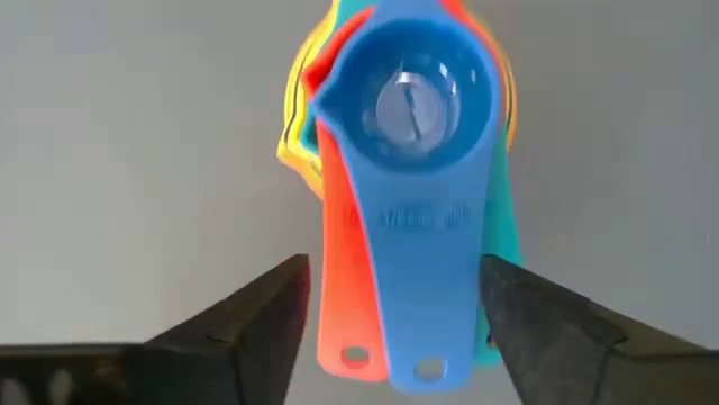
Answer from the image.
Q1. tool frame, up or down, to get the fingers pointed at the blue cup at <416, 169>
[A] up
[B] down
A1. A

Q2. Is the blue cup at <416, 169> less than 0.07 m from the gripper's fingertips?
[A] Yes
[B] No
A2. A

